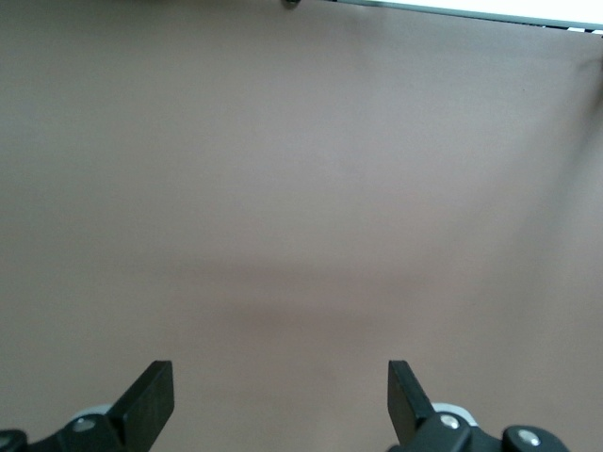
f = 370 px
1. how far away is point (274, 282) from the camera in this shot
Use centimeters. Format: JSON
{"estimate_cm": 63.3}
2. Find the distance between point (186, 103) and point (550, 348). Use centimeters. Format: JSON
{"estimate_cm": 76.7}
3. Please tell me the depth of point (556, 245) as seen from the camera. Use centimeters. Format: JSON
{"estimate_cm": 63.1}
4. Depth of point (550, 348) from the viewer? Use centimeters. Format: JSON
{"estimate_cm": 64.8}
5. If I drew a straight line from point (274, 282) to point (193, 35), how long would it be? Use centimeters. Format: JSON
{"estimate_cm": 43.1}
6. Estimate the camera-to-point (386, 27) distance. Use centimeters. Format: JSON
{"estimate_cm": 59.5}
